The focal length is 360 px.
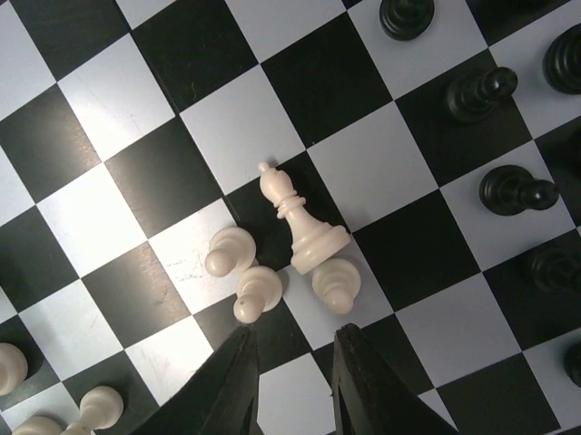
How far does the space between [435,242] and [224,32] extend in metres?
0.10

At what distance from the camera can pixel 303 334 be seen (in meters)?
0.13

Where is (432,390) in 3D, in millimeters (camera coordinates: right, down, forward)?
(50, 61, 125)

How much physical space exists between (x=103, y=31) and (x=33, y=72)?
3.0 centimetres

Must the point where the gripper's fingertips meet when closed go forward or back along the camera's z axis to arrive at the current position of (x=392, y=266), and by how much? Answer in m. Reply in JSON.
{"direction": "forward", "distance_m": 0.024}

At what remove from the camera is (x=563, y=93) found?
0.11 metres

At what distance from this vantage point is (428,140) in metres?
0.11

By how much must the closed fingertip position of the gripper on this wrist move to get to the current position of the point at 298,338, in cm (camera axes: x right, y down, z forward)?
(0.2, 1.0, 3.1)

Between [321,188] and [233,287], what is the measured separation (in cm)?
4.7

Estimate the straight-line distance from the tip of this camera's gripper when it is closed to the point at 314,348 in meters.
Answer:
0.04

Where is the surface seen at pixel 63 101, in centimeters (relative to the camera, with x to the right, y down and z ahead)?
(-8.0, -4.1, 12.4)

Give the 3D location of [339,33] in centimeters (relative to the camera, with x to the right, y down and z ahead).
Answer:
(1.5, -5.8, 11.1)

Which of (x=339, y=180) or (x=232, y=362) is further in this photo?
(x=339, y=180)

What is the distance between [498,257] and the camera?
0.12 m

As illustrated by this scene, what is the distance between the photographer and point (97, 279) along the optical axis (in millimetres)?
131

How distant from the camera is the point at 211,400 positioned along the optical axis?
56 millimetres

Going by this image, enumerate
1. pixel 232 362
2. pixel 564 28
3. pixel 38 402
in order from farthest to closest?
pixel 38 402
pixel 564 28
pixel 232 362

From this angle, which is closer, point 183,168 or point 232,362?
point 232,362

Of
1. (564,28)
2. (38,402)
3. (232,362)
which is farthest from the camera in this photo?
(38,402)

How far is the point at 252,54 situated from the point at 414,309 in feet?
0.33

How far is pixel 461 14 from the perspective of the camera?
0.350 feet

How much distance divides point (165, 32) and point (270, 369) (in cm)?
12.3

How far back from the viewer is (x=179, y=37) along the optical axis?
4.59 inches

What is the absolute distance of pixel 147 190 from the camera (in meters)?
0.12

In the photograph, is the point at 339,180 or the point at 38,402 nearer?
the point at 339,180

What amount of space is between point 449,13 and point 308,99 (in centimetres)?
5.0

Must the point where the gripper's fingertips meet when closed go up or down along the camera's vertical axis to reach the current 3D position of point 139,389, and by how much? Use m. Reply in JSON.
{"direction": "down", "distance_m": 0.033}
